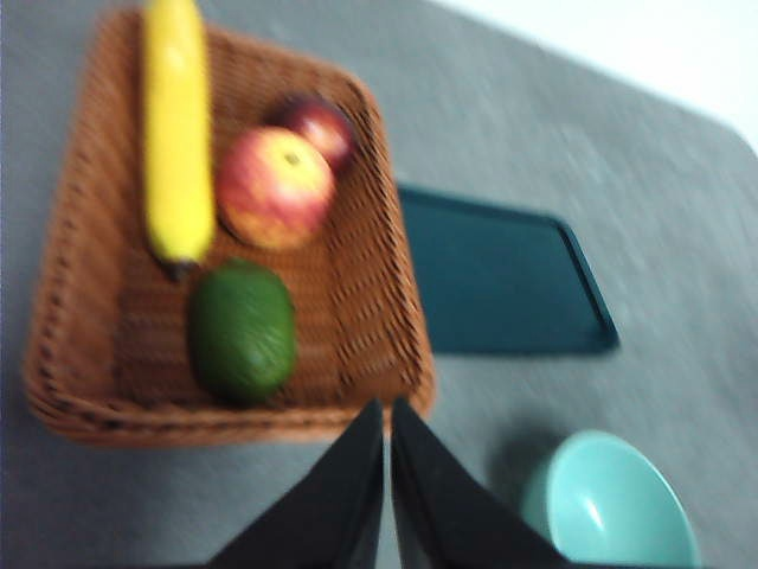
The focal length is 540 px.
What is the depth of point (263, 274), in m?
0.294
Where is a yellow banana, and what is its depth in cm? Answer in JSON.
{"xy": [175, 132], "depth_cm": 32.1}
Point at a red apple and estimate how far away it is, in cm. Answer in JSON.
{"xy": [274, 185], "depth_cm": 31.5}
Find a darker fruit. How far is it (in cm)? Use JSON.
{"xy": [318, 125], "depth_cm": 35.8}
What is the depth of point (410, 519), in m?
0.092
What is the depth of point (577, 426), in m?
0.434
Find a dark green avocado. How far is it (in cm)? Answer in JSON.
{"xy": [243, 331], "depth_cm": 26.9}
